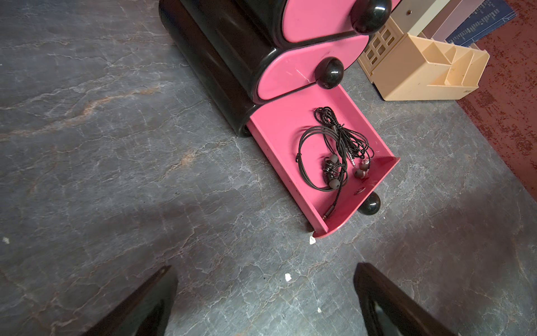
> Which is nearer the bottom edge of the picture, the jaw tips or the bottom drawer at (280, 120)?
the jaw tips
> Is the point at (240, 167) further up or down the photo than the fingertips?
up
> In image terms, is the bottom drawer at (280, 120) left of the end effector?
no
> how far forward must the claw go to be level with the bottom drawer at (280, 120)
roughly 0.200 m
